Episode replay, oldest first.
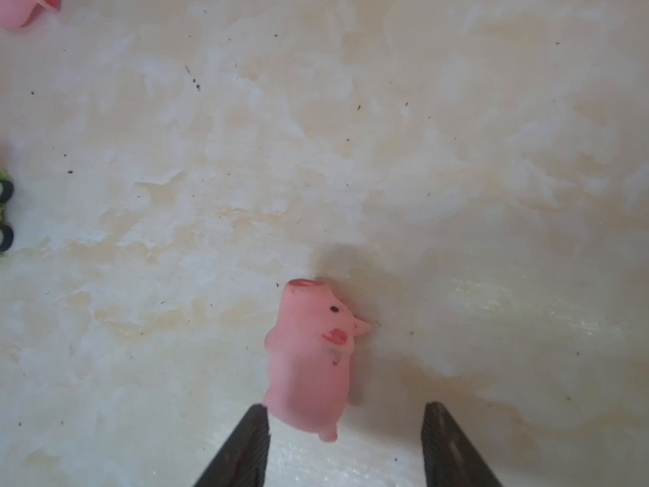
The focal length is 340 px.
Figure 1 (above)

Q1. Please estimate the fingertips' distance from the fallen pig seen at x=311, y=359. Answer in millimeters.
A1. 20

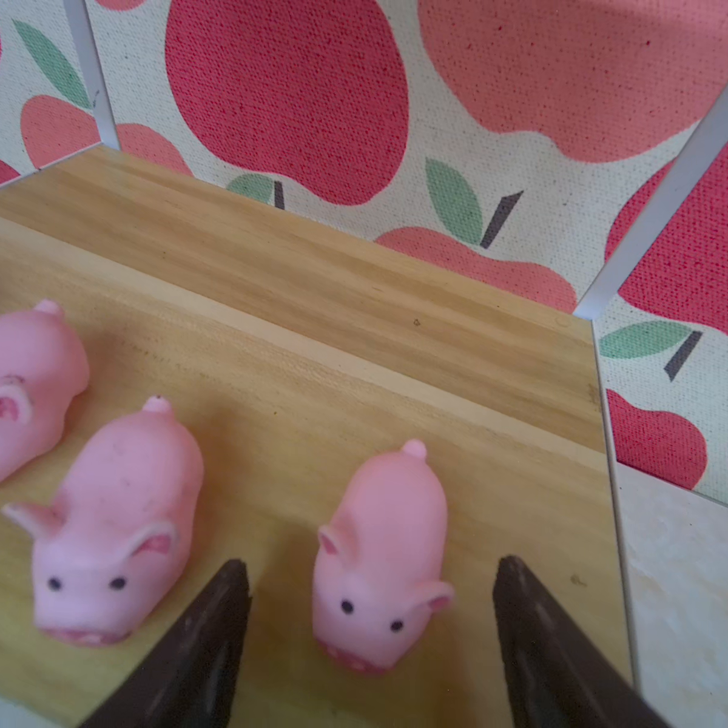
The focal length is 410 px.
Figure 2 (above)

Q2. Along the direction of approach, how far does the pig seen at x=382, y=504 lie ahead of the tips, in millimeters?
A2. 10

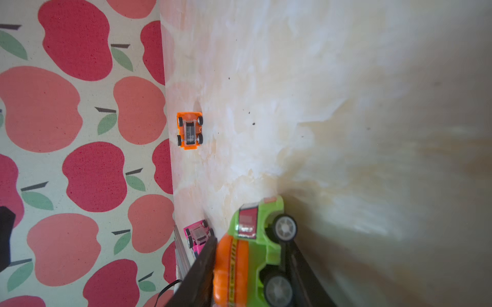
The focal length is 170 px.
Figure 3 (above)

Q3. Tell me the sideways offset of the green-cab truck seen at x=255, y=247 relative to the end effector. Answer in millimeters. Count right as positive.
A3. 5

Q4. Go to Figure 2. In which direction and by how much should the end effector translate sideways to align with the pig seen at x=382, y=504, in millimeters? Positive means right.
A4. 4

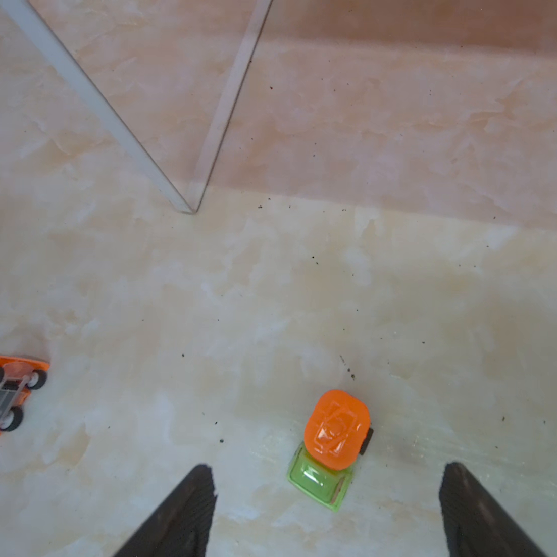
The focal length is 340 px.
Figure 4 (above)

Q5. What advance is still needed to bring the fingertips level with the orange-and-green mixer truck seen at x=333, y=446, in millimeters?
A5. 42

